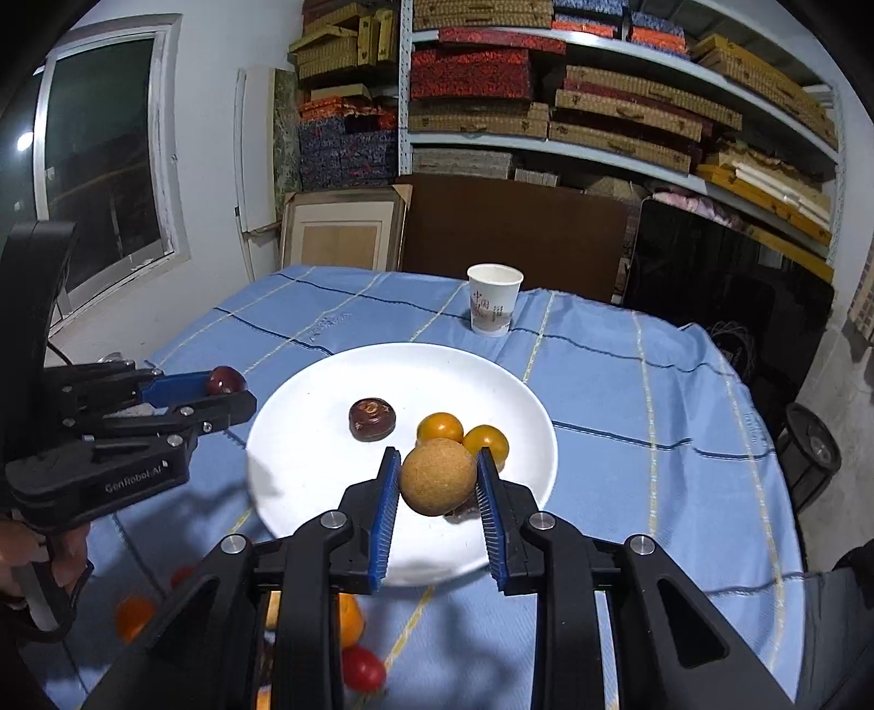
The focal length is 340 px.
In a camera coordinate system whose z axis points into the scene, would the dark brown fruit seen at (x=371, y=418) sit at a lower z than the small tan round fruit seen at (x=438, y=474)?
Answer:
no
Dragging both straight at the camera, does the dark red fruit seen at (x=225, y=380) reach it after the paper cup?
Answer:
no
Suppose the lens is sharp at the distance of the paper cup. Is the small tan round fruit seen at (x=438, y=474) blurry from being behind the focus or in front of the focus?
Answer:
in front of the focus
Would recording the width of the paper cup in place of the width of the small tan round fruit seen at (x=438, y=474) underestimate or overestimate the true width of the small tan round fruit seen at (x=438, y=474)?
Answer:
overestimate
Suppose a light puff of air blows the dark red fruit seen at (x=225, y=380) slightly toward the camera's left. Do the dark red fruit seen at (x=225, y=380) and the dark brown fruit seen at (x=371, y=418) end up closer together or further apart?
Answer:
further apart
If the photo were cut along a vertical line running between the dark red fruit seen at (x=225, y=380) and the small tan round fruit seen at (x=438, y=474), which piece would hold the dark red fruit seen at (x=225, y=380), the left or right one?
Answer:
left
